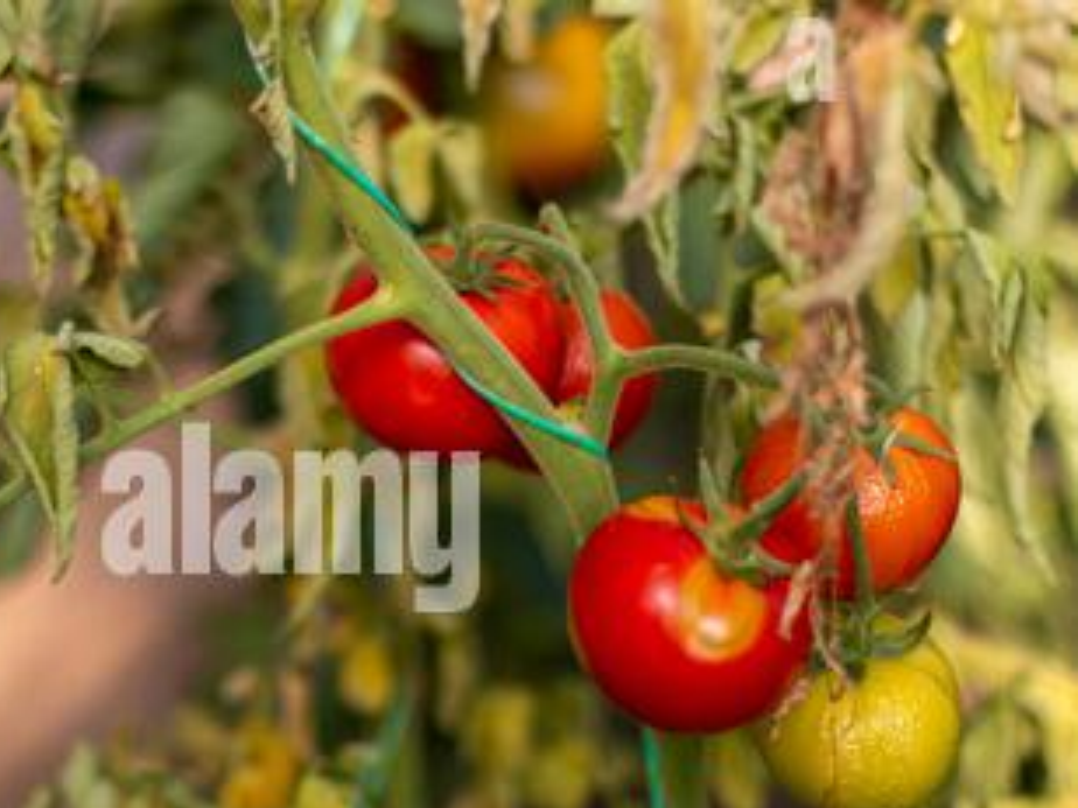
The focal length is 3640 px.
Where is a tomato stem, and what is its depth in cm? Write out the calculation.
Position in the image: (442, 302)
Edge pixels: (281, 40), (596, 522)
Size in pixels = sqrt((596 - 281)^2 + (522 - 40)^2) = 576 px
True size ≈ 14.7 cm
Depth = focal length * true size / size in pixels = 3640 * 14.7 / 576 = 92.9 cm
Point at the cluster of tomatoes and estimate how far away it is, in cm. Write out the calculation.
Position in the image: (680, 564)
Edge pixels: (358, 278), (953, 753)
Size in pixels = sqrt((953 - 358)^2 + (753 - 278)^2) = 761 px
True size ≈ 19.3 cm
Depth = focal length * true size / size in pixels = 3640 * 19.3 / 761 = 92.3 cm
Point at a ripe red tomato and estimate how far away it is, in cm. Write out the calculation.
Position in the image: (677, 624)
Edge pixels: (589, 536), (768, 711)
Size in pixels = sqrt((768 - 589)^2 + (711 - 536)^2) = 250 px
True size ≈ 6.3 cm
Depth = focal length * true size / size in pixels = 3640 * 6.3 / 250 = 91.7 cm
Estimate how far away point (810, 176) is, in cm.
80.7
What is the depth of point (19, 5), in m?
0.957
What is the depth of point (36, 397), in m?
0.902
